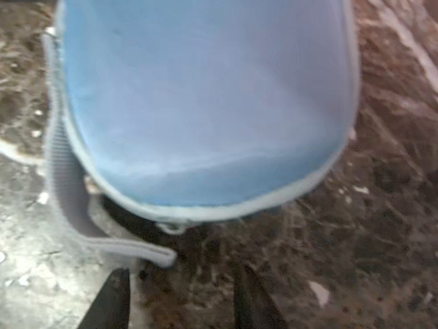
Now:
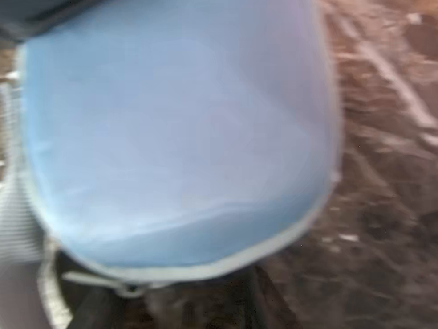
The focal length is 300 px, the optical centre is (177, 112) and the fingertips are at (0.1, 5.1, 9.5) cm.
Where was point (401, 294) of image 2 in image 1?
[406, 241]
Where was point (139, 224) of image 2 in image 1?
[173, 163]
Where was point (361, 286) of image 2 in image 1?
[370, 233]
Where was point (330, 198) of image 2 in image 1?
[345, 154]
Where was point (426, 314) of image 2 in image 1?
[427, 260]
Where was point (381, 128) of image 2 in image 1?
[398, 91]
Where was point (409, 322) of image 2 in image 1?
[412, 265]
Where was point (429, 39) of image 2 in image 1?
out of view
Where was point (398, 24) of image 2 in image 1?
out of view
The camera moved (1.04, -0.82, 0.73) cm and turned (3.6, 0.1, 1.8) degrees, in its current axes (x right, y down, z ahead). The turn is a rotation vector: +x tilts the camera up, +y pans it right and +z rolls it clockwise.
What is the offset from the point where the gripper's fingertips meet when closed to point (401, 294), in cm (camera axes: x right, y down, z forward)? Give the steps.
In image 1: (406, 241)
Lens distortion: small
Without the rotation = (406, 241) rotated by (-3.6, -0.1, -1.8) degrees = (416, 256)
Parallax in y = 256 - 294 = -38 px
Pixels from centre = 256 - 112 = 144 px
Depth = (focal length * move down - pixels from centre * move ahead) / parallax = (300 * (-0.82) - 144 * 0.73) / (-38) = (-246 - 105.12) / (-38) = -351.12 / (-38) = 9.2 cm
Right of the camera ~ 6.9 cm
Down from the camera ~ 5.2 cm
From the fingertips = (right, down, depth) - fingertips = (6.9, 5.2, 9.2) - (0.1, 5.1, 9.5) = (6.8, 0.1, -0.3) cm
Between the fingers? no
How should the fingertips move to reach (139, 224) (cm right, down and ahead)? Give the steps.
In image 1: (173, 163)
Lens distortion: small
Without the rotation = (173, 163) rotated by (-3.6, -0.1, -1.8) degrees = (174, 183)
Parallax in y = 183 - 224 = -41 px
Pixels from centre = 183 - 112 = 71 px
Depth = (focal length * move down - pixels from centre * move ahead) / parallax = (300 * (-0.82) - 71 * 0.73) / (-41) = (-246 - 51.83) / (-41) = -297.83 / (-41) = 7.3 cm
Right of the camera ~ -0.9 cm
Down from the camera ~ 2.5 cm
From the fingertips = (right, down, depth) - fingertips = (-0.9, 2.5, 7.3) - (0.1, 5.1, 9.5) = (-1.0, -2.6, -2.2) cm
Between the fingers? no
